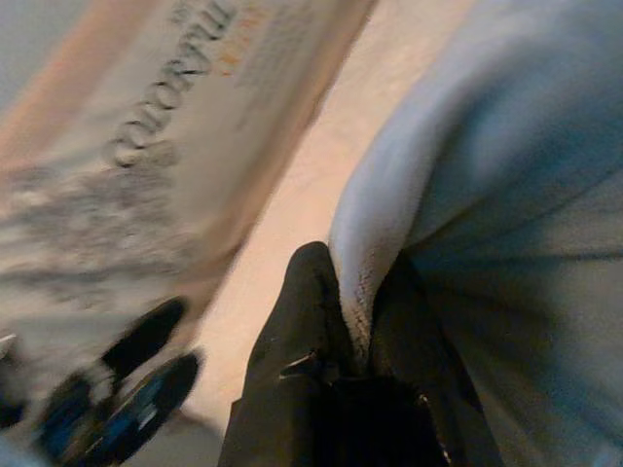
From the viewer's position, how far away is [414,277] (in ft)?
0.225

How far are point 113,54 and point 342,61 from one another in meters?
0.454

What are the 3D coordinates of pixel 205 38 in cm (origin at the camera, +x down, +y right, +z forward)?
(-37.4, -20.6, 76.8)

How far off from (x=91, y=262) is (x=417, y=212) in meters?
0.757

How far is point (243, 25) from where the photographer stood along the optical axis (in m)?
0.795

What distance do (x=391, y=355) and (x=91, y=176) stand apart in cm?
77.0

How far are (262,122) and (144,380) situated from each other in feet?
2.157

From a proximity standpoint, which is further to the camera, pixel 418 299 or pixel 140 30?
pixel 140 30

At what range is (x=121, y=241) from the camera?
721mm

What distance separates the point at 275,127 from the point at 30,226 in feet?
1.572

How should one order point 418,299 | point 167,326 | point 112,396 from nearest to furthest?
point 418,299
point 112,396
point 167,326

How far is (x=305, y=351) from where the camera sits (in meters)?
0.060

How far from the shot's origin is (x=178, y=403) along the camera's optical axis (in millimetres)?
240

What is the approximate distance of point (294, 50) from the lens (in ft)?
2.745

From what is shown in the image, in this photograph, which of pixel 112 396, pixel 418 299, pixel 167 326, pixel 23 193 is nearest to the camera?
pixel 418 299

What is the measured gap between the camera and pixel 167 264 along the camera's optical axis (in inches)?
29.57

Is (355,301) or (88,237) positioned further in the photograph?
(88,237)

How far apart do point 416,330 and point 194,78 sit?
80.1cm

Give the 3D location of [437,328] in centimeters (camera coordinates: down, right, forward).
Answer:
(1.6, 2.0, 6.3)

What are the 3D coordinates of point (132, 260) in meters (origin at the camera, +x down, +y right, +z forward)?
(0.055, -0.330, 0.729)

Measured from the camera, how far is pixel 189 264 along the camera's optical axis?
2.507ft

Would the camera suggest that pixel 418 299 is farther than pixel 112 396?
No

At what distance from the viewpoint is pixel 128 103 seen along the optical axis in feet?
2.372
